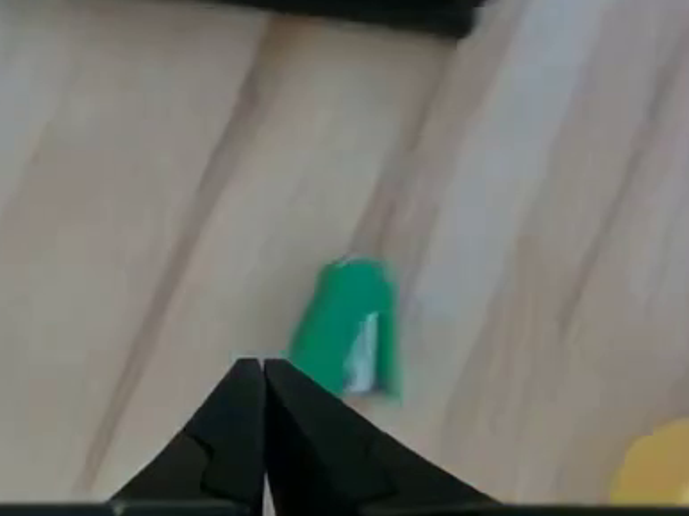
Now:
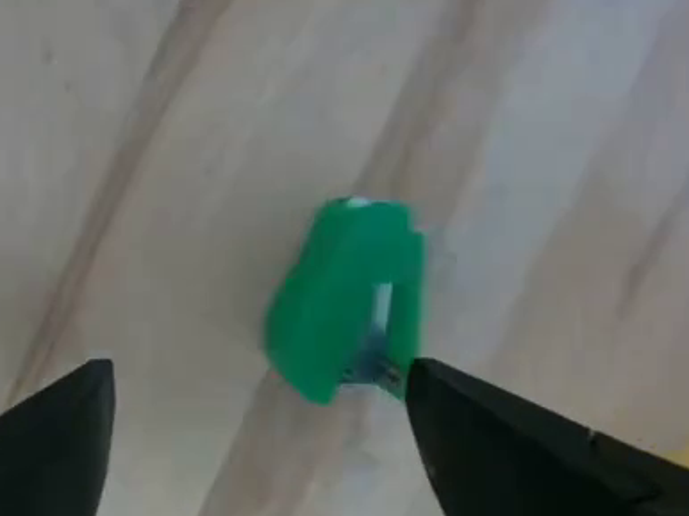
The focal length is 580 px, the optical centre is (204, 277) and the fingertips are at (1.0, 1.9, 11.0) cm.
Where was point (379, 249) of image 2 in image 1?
[360, 295]
